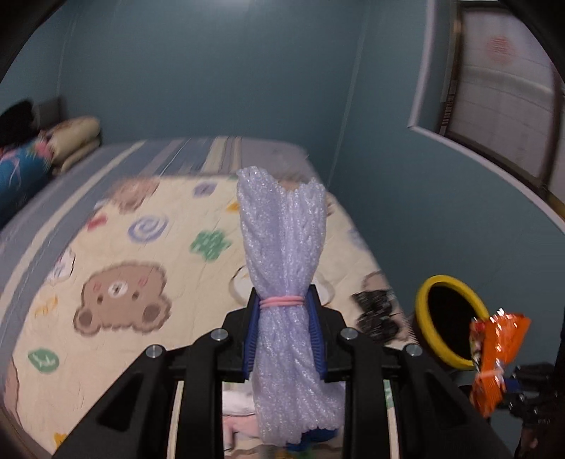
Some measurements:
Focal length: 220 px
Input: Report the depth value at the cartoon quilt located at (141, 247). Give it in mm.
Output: 447 millimeters.
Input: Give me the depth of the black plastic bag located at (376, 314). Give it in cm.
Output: Its depth is about 35.4 centimeters.
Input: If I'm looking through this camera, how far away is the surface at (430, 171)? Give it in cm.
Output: 71.6 centimeters.
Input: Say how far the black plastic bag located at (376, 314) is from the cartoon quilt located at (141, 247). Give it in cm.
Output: About 53.6 centimeters apart.
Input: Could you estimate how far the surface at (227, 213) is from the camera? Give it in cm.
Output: The depth is 58.6 centimeters.
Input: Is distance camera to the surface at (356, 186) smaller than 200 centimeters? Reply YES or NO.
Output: YES.
